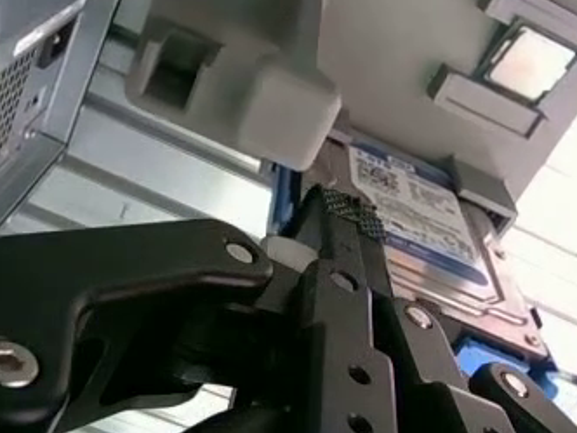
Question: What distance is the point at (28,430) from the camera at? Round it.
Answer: Roughly 3 in.

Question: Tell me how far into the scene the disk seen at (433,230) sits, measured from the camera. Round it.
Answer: Roughly 12 in.

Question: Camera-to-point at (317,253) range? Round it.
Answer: Roughly 5 in.

